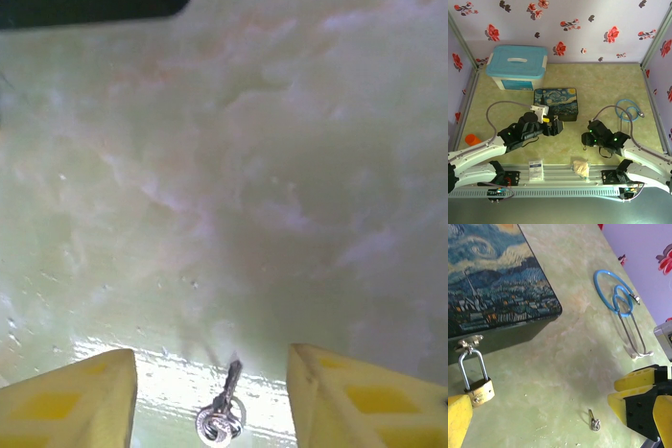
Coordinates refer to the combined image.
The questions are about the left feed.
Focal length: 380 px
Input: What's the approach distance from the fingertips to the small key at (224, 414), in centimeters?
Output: 3.2 centimeters.
